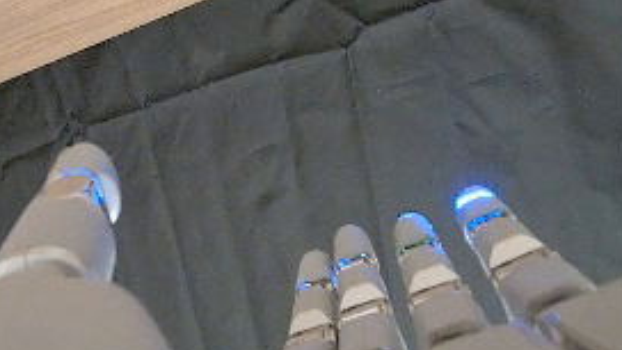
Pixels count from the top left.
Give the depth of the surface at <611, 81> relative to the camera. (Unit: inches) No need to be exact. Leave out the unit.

28

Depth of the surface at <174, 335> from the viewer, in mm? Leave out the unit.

718

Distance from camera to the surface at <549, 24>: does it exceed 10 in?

yes

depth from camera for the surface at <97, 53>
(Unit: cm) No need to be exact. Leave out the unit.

67

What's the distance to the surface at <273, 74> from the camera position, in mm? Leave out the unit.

685

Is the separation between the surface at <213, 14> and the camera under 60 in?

yes

